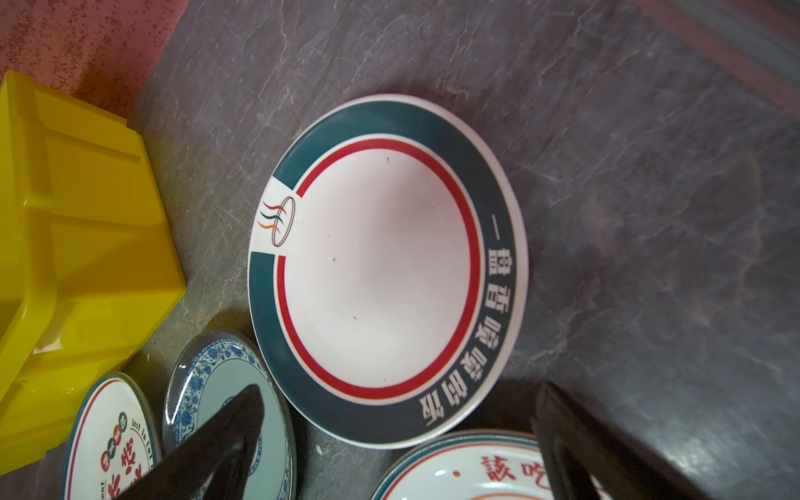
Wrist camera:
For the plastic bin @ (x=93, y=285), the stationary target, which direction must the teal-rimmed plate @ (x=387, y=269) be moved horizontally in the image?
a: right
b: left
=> b
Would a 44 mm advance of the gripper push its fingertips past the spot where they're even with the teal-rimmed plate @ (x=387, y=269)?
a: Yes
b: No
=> b
